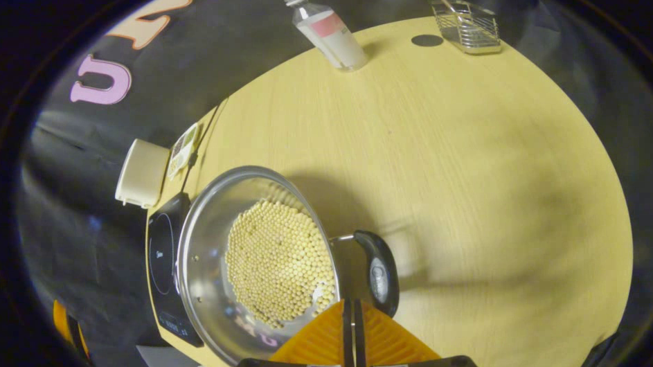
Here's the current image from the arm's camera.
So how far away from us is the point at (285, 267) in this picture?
Its depth is about 248 millimetres.

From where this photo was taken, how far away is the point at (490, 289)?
Somewhere near 143 millimetres.

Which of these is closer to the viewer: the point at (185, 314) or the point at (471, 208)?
That would be the point at (471, 208).

